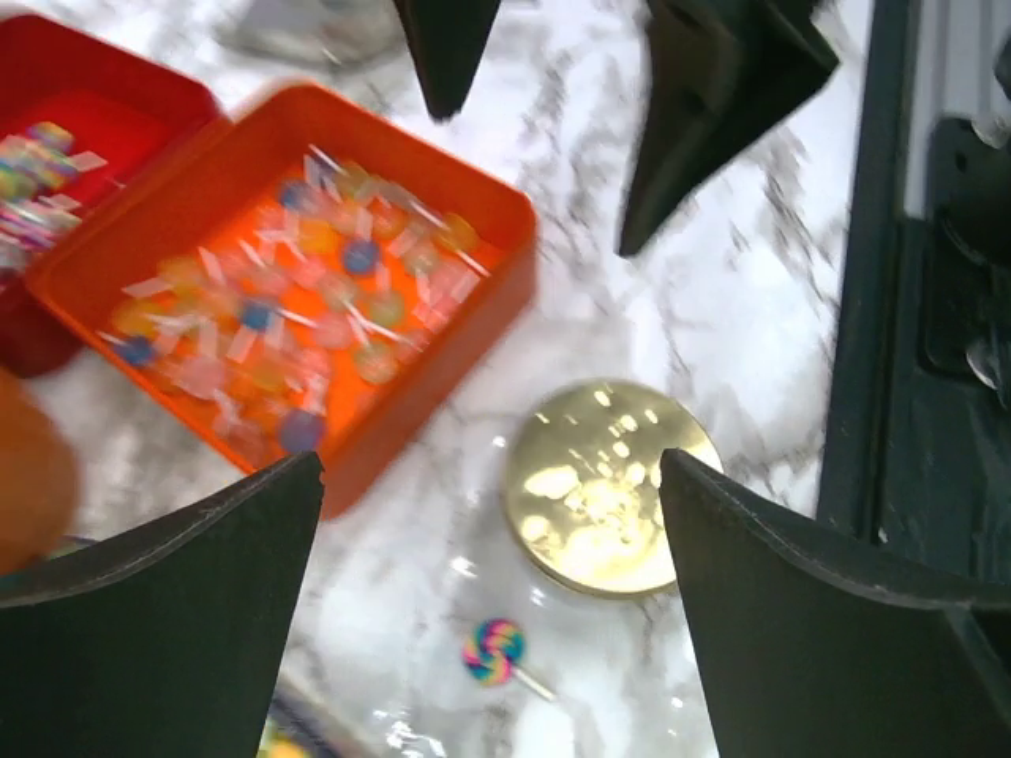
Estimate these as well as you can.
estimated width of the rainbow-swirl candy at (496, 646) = 2.3 centimeters.
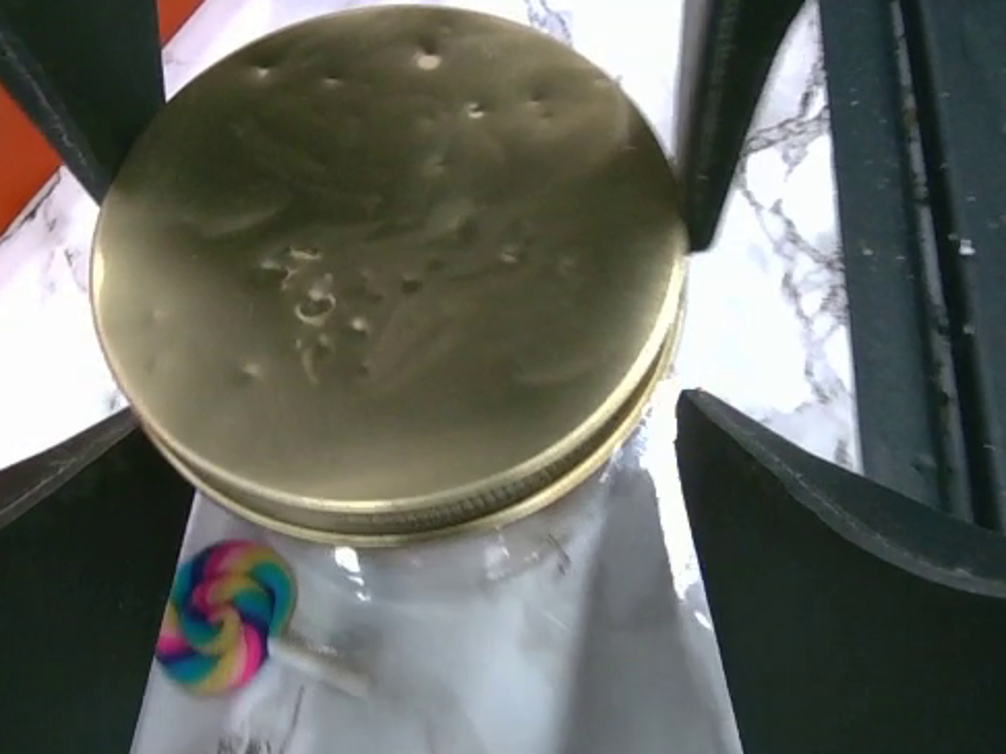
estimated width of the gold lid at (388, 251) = 7.6 centimeters.
